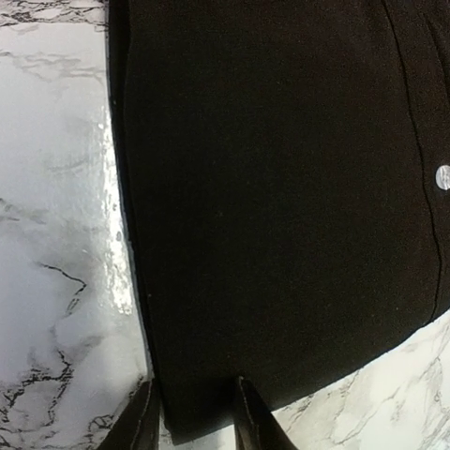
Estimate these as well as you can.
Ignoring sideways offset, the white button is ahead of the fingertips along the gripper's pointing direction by 95 millimeters.
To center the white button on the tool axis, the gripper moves 159 millimeters to the right and 54 millimeters up.
